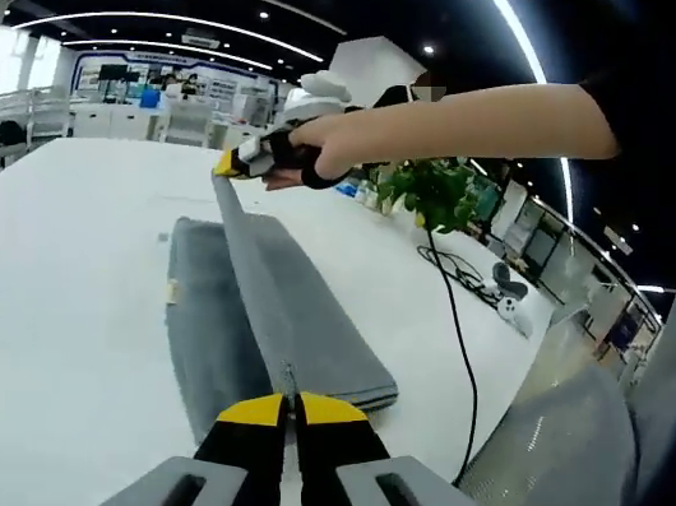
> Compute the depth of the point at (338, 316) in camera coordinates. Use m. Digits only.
0.310
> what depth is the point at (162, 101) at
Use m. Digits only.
2.230
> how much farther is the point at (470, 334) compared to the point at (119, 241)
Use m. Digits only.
0.186
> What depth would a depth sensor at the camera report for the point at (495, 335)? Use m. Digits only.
0.503
